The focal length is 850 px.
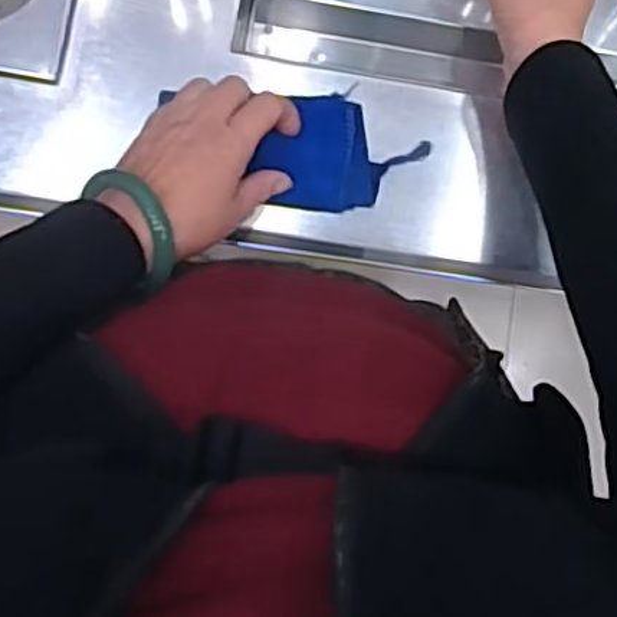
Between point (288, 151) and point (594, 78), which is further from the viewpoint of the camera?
point (288, 151)

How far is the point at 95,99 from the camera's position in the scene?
54.1cm

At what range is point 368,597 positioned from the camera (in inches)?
7.87

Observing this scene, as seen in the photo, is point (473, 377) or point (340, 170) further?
point (340, 170)

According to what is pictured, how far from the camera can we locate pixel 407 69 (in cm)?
57.6

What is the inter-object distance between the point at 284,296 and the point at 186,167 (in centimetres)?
9.3

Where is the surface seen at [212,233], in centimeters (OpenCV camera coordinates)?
(-5.1, -4.2, 47.0)

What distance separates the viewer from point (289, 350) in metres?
0.37

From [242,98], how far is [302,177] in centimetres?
6.1

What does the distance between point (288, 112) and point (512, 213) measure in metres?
0.16

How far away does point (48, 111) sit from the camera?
20.84 inches

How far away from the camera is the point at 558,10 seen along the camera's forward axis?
428 mm

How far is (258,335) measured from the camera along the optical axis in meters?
0.38

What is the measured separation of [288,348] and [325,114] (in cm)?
19.7

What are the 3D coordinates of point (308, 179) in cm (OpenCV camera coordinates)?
(0.0, -7.9, 51.2)

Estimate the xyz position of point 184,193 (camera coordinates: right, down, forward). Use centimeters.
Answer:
(-6.4, -6.2, 45.7)

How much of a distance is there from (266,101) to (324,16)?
13.2 cm

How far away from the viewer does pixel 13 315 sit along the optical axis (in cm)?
39.5

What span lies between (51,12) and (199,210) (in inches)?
6.81

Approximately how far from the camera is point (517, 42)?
1.421 feet
